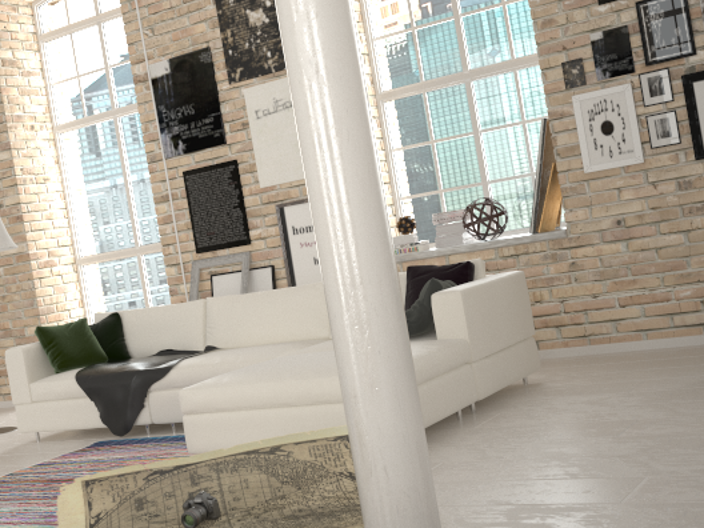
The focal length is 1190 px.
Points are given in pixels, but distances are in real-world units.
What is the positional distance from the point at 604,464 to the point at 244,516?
1411mm

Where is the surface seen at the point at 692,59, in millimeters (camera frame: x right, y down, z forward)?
(2037, -1256, 8026)

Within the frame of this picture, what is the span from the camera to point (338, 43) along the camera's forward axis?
3.82 meters

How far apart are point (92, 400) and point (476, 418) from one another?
256 centimetres

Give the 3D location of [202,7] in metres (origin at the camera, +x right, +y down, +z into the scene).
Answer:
(-1.17, -2.03, 9.44)

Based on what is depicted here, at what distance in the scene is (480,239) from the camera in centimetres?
886

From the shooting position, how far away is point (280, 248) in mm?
9342

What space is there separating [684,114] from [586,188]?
0.74 m

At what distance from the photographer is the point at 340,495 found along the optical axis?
4946 mm

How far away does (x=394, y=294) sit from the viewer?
3.87 meters

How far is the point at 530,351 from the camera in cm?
735

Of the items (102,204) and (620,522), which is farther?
(102,204)

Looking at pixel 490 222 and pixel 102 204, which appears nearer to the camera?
pixel 490 222

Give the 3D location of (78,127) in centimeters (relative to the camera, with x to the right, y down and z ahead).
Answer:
(-251, -128, 1087)

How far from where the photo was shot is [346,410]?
12.8 feet

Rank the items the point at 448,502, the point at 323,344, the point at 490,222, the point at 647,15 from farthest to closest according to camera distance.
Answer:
the point at 490,222, the point at 647,15, the point at 323,344, the point at 448,502

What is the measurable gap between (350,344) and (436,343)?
2543 millimetres

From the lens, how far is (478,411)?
6698 millimetres

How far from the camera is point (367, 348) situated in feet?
12.6

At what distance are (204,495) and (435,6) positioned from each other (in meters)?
5.56

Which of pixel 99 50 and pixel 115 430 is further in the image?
pixel 99 50

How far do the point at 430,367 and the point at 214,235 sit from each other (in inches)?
153

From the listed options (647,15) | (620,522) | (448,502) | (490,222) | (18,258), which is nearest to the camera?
(620,522)
